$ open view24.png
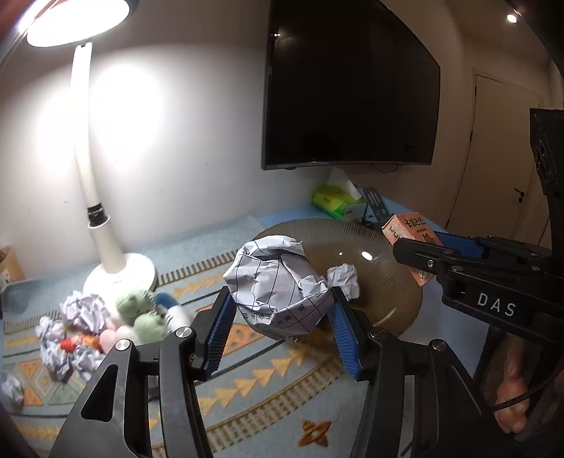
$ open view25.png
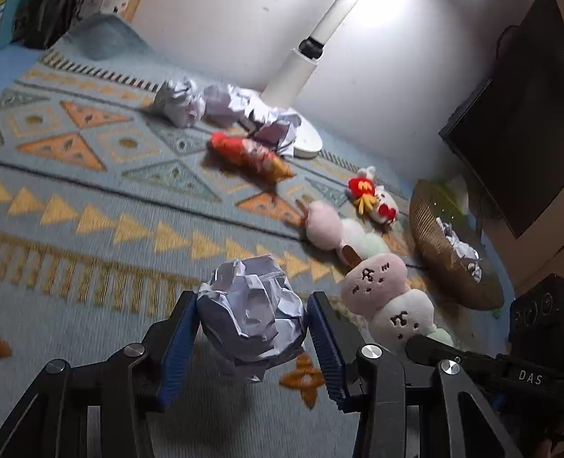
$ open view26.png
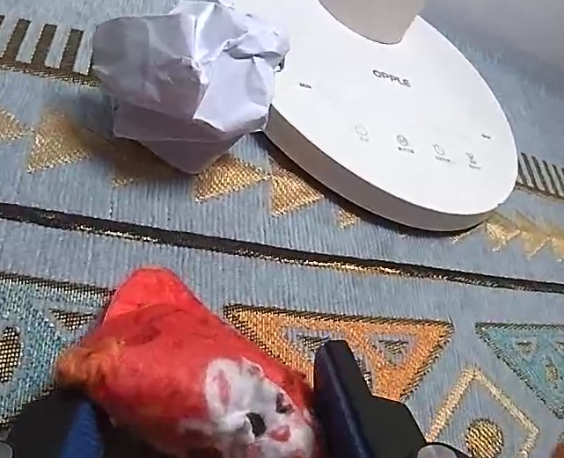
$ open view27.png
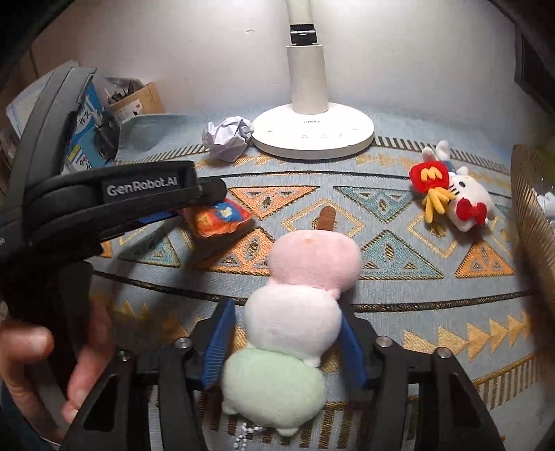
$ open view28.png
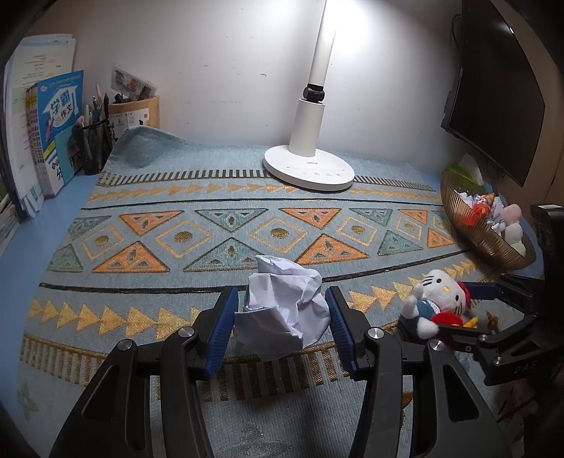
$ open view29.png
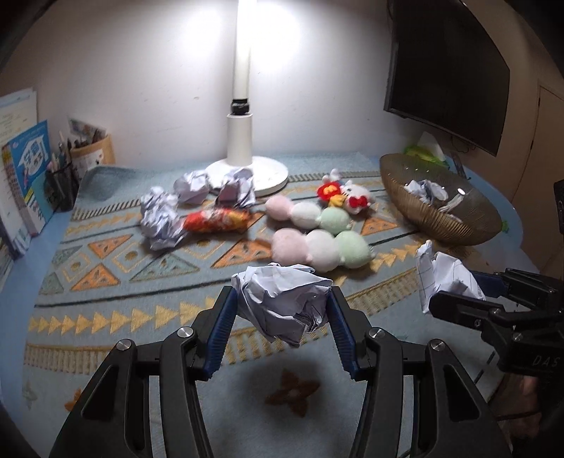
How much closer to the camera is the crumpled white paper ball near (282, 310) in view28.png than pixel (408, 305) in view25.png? 0.08 metres
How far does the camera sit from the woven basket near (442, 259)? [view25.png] 0.33 metres
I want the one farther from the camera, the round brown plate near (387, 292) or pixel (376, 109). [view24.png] Pixel (376, 109)
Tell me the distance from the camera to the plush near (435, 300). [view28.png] 0.14 metres
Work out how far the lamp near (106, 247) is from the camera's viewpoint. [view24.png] 0.28 metres
